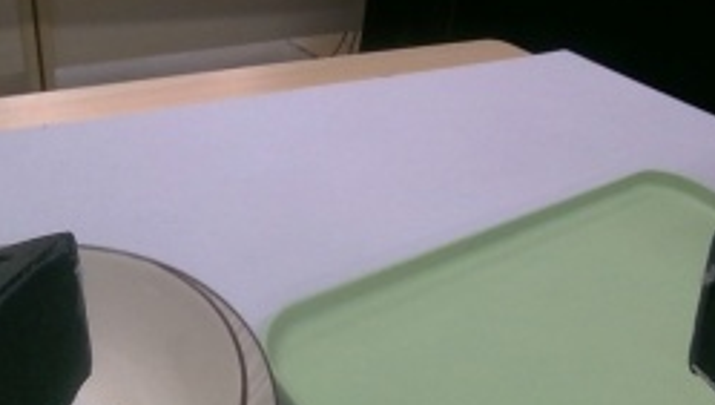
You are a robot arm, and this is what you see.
Find the distance between the bowl at (165, 397) and the camera. 7.8 inches
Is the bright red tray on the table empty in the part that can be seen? The tray is light green rather than bright red, and the visible part of it is empty.
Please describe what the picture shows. The picture shows a light green tray and a round, pale dish with a dark rim on a table covered by a pale sheet, with dark gripper fingers at the left and right edges.
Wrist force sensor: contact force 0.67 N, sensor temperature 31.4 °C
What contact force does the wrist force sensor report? The wrist force sensor reports a contact force of 0.67 N.
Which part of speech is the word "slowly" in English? The word "slowly" is an adverb.
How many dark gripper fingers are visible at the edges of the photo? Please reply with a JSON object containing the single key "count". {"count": 2}
